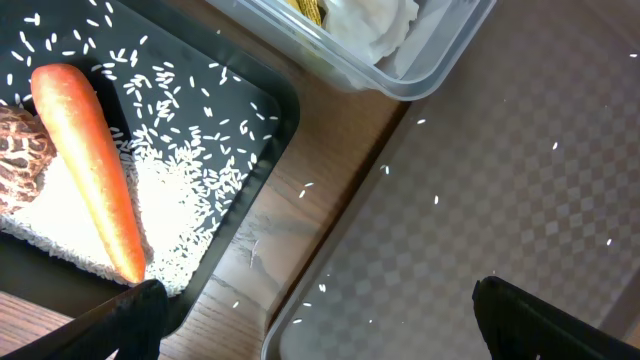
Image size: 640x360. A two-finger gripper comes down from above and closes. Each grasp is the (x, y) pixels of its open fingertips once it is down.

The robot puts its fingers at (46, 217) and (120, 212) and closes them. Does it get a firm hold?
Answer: No

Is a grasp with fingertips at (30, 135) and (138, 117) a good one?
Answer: No

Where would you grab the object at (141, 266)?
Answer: [[69, 186], [143, 167]]

